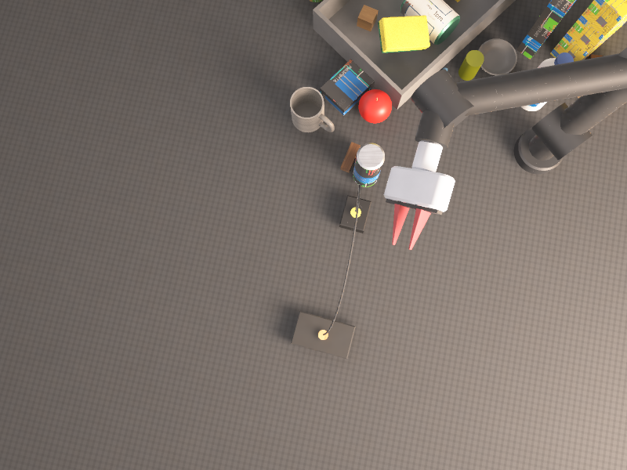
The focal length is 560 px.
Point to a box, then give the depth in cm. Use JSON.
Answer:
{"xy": [545, 26], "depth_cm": 110.2}

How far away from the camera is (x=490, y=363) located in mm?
1111

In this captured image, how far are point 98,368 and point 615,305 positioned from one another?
1042mm

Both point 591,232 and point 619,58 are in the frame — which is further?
point 591,232

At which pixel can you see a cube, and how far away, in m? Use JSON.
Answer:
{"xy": [367, 18], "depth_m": 1.199}

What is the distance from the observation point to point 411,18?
3.735ft

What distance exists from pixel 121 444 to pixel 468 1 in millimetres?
1176

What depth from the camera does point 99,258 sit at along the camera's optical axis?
1.157 meters

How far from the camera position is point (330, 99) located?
1184 millimetres

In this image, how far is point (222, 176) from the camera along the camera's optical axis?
46.56 inches

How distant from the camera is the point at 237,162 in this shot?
118.7 centimetres

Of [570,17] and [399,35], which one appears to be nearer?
[399,35]

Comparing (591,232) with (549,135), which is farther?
(591,232)

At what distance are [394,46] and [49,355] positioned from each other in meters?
0.929

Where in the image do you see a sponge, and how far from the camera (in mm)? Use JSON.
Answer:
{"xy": [404, 34], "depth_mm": 1135}

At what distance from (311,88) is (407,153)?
244 mm

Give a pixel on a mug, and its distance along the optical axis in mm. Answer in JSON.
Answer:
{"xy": [309, 107], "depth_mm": 1201}

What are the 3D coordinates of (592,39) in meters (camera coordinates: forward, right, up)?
(1.090, 0.542, 0.379)

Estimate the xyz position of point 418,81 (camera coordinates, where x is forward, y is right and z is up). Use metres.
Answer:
(1.137, 0.212, 0.312)

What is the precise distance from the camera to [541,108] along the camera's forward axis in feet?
3.930

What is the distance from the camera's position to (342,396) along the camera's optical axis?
1105 millimetres
